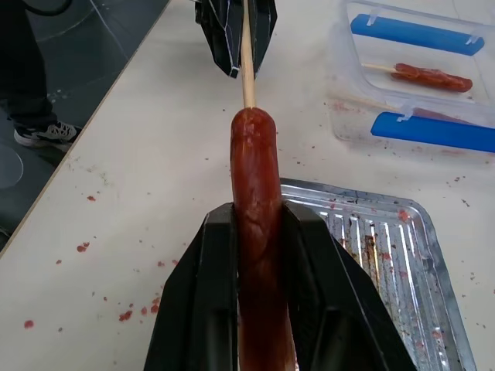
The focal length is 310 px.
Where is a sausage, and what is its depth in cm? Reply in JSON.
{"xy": [437, 79], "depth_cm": 34.3}
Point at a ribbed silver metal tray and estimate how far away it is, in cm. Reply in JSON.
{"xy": [385, 231], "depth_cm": 23.3}
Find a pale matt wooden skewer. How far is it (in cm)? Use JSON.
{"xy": [246, 50], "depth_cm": 12.2}
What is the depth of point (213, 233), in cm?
7.6
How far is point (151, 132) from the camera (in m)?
0.25
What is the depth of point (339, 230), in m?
0.23
